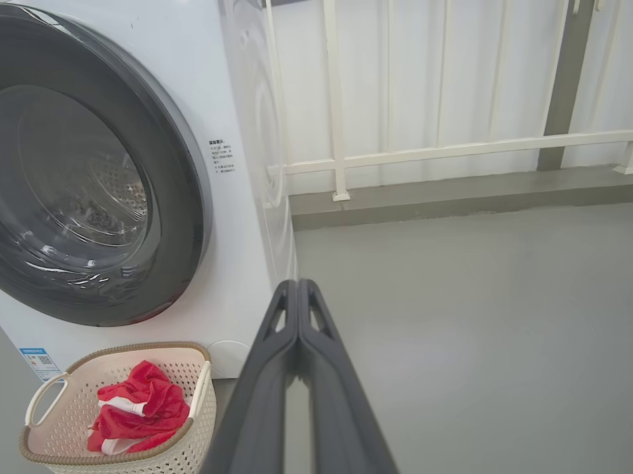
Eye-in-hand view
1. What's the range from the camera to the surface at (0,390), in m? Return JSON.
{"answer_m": 0.703}
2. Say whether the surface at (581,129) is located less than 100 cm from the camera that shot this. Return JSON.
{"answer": false}
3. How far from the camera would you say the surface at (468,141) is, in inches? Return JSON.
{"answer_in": 57.8}
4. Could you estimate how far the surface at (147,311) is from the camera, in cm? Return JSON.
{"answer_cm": 52.4}
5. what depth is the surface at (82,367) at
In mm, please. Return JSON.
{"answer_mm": 578}
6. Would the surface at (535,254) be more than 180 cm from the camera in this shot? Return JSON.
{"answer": false}
